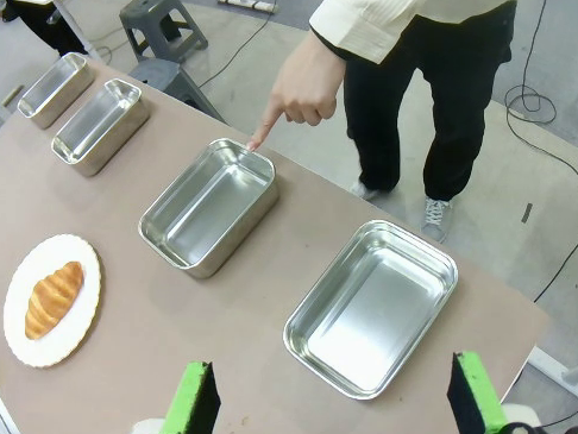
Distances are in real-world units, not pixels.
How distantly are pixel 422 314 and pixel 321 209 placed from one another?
194 millimetres

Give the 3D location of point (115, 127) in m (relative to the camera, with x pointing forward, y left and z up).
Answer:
(0.700, 0.302, 0.159)

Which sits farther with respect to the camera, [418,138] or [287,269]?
[418,138]

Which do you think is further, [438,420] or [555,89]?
[555,89]

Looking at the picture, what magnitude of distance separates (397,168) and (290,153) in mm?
523

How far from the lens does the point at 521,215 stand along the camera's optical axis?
4.670 feet

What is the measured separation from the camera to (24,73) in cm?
288.4

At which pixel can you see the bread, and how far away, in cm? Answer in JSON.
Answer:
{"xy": [52, 299], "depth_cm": 57.3}

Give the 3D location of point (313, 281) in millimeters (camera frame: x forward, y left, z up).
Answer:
(527, -30, -79)

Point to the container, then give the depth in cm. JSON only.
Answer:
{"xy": [209, 203], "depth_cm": 62.3}

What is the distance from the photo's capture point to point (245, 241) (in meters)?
0.579

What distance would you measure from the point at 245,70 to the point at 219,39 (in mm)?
389

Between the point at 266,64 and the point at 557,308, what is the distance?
1.773 m

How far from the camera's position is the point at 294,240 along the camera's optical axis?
562 millimetres

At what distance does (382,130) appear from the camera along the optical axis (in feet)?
4.039

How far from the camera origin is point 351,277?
510mm

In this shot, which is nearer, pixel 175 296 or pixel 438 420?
pixel 438 420

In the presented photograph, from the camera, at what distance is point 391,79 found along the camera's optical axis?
3.341 ft

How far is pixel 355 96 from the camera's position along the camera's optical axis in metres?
1.127
